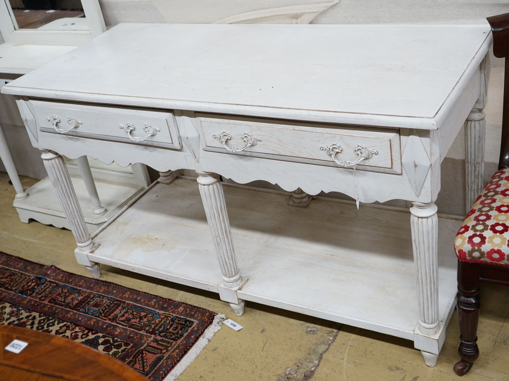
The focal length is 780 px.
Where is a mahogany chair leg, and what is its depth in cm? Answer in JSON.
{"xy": [468, 315], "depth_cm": 233.2}
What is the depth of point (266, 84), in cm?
237.0
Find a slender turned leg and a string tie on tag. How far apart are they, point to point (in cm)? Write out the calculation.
Slender turned leg: at (427, 268), depth: about 229.7 cm
String tie on tag: at (356, 183), depth: about 224.3 cm
Difference across the image: about 32.9 cm
Depth difference = 229.7 - 224.3 = 5.4 cm
Straight-line distance = sqrt(difference across the image^2 + depth difference^2) = sqrt(32.9^2 + 5.4^2) = 33.3 cm
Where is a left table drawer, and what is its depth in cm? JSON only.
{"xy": [109, 122], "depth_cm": 257.3}
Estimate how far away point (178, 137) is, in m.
2.48
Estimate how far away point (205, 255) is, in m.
3.00
